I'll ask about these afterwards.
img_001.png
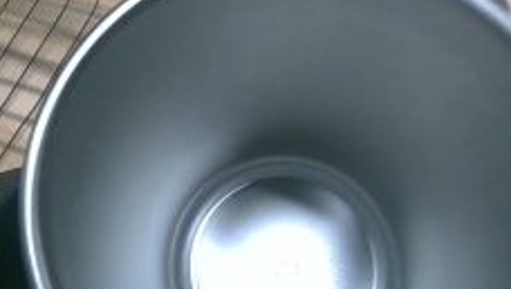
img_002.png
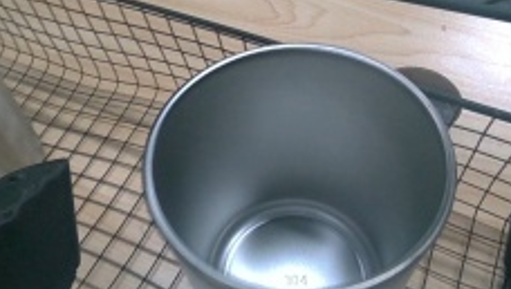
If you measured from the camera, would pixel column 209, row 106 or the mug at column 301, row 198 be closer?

pixel column 209, row 106

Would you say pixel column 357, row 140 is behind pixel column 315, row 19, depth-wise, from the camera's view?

no

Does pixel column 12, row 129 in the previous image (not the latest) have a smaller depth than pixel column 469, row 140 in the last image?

yes

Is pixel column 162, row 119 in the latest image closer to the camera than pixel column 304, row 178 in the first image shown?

no

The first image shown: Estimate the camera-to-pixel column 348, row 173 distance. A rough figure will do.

around 4 inches

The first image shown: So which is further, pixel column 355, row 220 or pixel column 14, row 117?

pixel column 14, row 117

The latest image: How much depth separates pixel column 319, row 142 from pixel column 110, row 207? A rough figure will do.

around 2 inches

